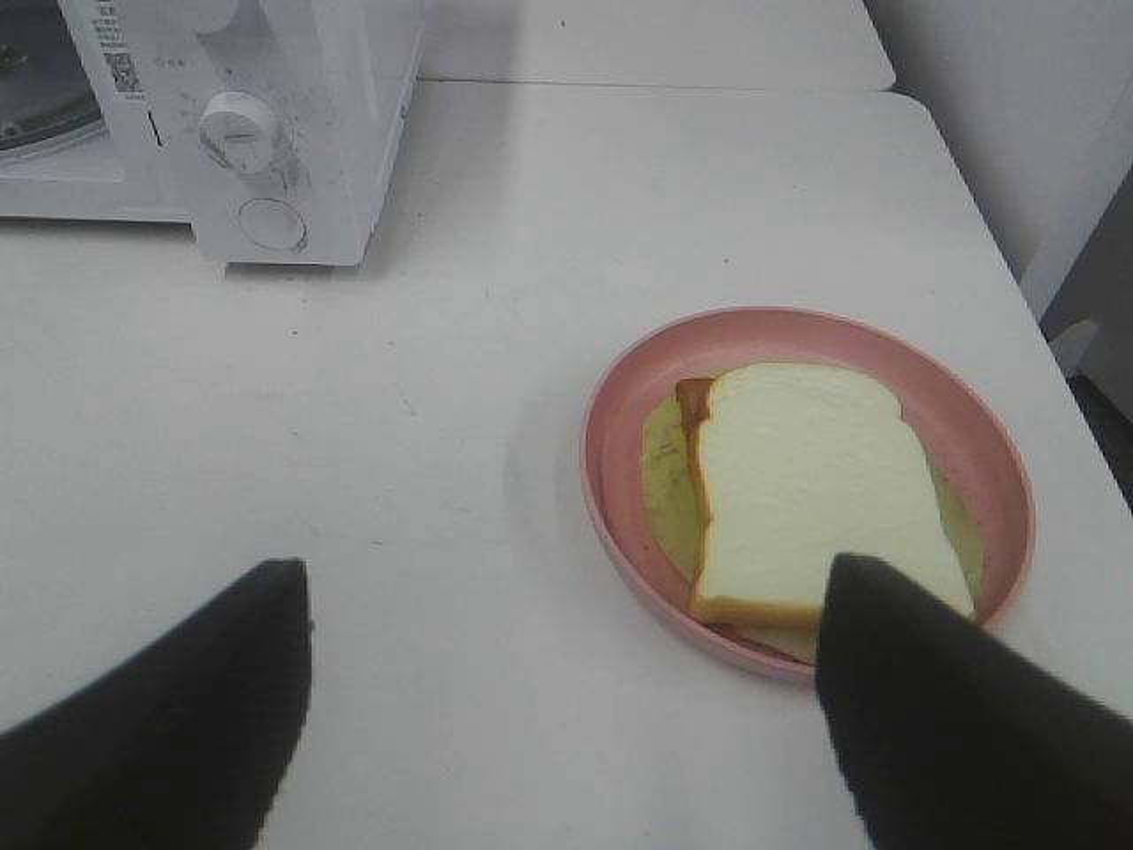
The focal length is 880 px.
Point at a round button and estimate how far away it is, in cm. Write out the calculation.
Pixel: (273, 225)
Edges: (239, 224), (303, 224)
Apparent size = 303 − 239 = 64 px
Physical size ≈ 3.5 cm
Distance from the camera = focal length × physical size / apparent size = 880 × 3.5 / 64 = 48.1 cm
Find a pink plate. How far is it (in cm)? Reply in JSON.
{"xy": [965, 441], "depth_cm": 42.4}
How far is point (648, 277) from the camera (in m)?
0.535
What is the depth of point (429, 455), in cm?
43.4
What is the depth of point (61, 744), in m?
0.074
